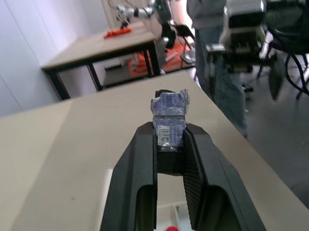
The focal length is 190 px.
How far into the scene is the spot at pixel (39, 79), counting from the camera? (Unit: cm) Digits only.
99.4
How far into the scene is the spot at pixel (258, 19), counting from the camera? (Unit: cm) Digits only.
24.1
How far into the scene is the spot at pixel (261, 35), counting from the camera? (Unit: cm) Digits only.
25.4
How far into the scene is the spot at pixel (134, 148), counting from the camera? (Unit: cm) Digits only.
7.3
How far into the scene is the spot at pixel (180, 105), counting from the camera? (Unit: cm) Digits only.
9.3
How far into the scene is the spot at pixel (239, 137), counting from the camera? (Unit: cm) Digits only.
34.0
